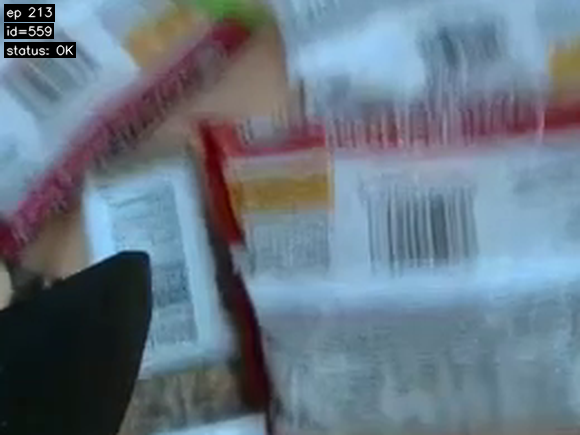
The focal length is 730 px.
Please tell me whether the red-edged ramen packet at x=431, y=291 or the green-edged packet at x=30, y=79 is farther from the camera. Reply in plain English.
The green-edged packet.
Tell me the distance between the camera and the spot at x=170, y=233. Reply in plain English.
About 9.4 inches from the camera.
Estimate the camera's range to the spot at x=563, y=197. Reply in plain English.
Depth: 7.8 inches.
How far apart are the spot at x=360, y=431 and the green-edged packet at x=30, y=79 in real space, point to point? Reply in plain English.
Close to 6.6 inches.
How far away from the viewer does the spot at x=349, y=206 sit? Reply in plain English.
The spot at x=349, y=206 sits about 8.3 inches away.
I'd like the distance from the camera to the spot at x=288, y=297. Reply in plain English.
Looks like 8.3 inches.
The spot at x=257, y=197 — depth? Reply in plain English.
The camera is 8.6 inches from the spot at x=257, y=197.
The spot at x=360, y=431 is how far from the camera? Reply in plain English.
Maybe 8.7 inches.
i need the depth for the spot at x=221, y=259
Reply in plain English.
9.2 inches.
